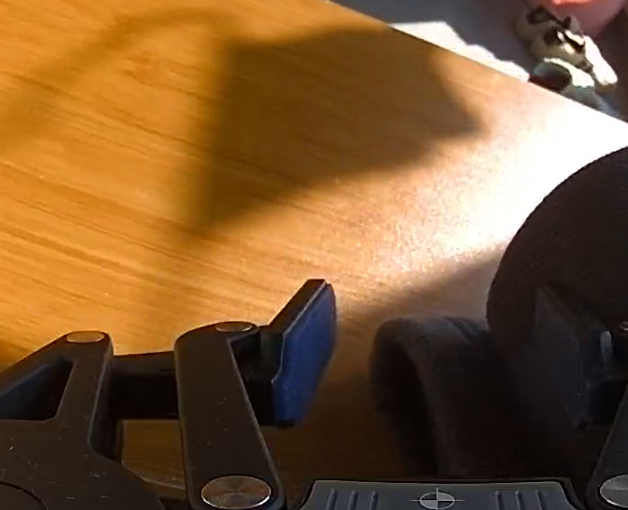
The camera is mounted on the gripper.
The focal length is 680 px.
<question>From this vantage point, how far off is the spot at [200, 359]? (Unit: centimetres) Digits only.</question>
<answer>9.6</answer>
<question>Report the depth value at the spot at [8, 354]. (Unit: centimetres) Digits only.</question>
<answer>17.3</answer>
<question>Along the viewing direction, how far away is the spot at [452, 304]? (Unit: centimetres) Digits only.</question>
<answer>24.9</answer>
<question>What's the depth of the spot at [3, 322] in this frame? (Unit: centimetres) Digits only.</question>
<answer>17.7</answer>
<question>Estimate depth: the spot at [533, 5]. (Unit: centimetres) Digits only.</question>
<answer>181.6</answer>
